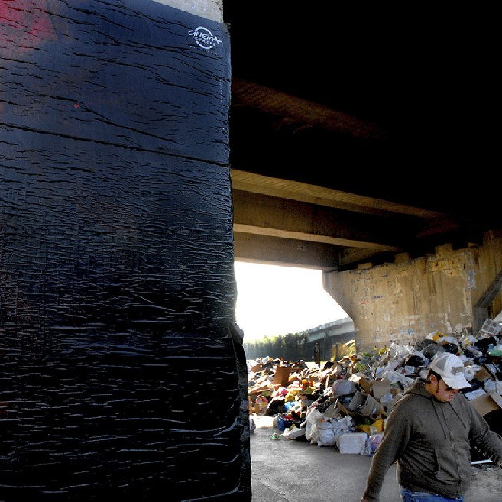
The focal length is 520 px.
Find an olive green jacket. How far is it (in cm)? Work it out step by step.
Pixel: (432, 444)
Edges: (371, 461), (493, 432)
Size in the image = √((493 - 371)² + (461 - 432)²) = 125 px
Actual size ≈ 70.1 cm
Distance from the camera = focal length × actual size / size in the image = 520 × 70.1 / 125 = 291.6 cm
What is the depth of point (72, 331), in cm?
140.7
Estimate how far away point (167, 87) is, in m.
1.59
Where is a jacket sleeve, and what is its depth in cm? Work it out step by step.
Pixel: (387, 451)
Edges: (367, 500), (403, 413)
Size in the image = √((403 - 367)² + (500 - 413)²) = 94 px
Actual size ≈ 52.2 cm
Distance from the camera = focal length × actual size / size in the image = 520 × 52.2 / 94 = 288.8 cm
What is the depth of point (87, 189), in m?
1.47
